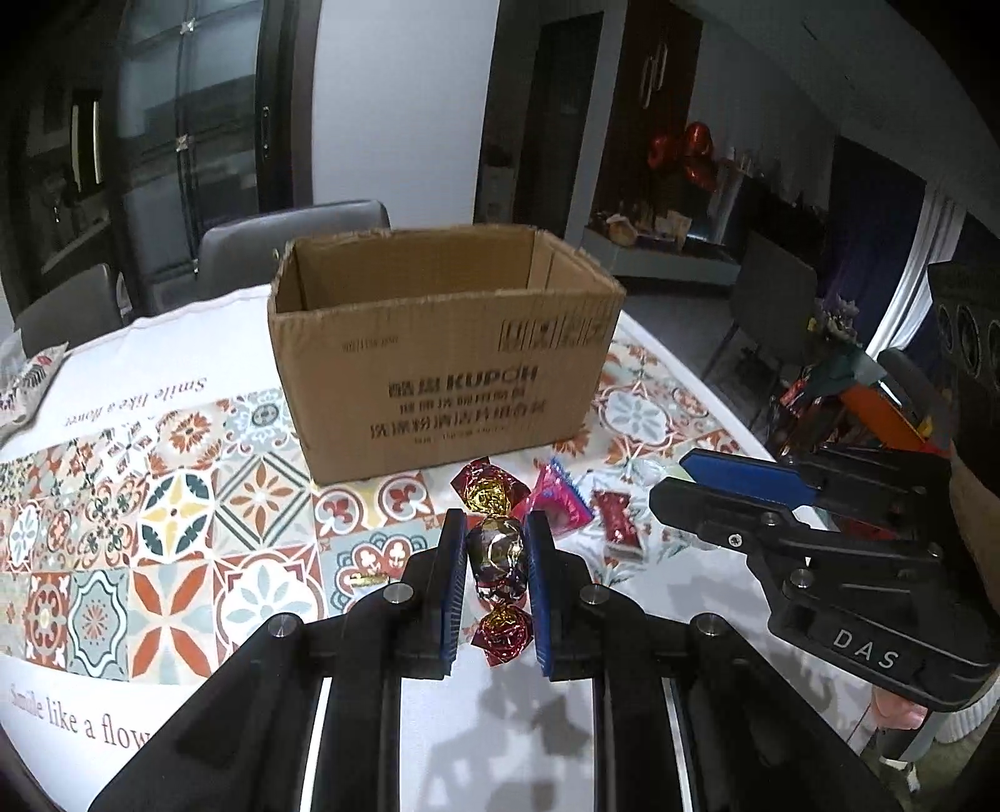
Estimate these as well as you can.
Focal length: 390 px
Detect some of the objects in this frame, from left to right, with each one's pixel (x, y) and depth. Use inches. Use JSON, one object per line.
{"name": "gray chair", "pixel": [247, 252], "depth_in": 20.2}
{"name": "cardboard box", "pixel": [396, 351], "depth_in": 8.4}
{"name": "pink candy packet", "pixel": [554, 493], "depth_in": 10.4}
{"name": "red balloon", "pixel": [664, 150], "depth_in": 72.3}
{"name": "red balloon", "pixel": [697, 140], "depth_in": 72.3}
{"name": "red balloon", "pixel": [701, 172], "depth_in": 73.3}
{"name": "gray chair", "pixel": [772, 296], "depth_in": 43.0}

